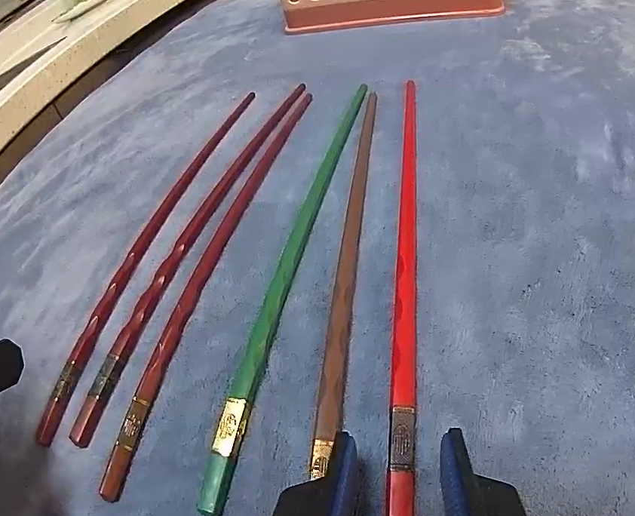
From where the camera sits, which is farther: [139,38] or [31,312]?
[139,38]

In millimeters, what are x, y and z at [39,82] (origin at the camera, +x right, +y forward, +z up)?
(-325, 442, 210)

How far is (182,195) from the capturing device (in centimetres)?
24.8

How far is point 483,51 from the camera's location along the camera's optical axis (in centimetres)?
28.0

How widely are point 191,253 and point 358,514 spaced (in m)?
0.140

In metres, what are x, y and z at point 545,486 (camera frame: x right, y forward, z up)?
(0.063, 0.108, -0.063)

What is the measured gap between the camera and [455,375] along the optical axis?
0.140 m

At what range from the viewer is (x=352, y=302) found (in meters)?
0.168

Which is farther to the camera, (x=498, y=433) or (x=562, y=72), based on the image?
(x=562, y=72)

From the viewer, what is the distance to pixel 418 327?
0.508ft

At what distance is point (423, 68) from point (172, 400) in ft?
0.787

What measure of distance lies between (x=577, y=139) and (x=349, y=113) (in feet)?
0.403

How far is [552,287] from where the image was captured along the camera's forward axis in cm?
14.9

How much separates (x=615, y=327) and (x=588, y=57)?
214 mm

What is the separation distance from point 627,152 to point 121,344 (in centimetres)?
24.6

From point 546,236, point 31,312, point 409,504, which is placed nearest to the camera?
point 409,504

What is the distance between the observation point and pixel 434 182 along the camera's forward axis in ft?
0.658

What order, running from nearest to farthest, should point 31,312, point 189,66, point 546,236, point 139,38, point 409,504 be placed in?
point 409,504, point 546,236, point 31,312, point 189,66, point 139,38

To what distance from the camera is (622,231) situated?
0.156 metres

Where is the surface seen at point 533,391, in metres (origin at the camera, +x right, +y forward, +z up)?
(0.066, 0.128, -0.040)

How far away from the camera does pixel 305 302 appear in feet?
0.576

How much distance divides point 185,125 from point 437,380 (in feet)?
0.819

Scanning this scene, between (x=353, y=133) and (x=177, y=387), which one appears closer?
(x=177, y=387)
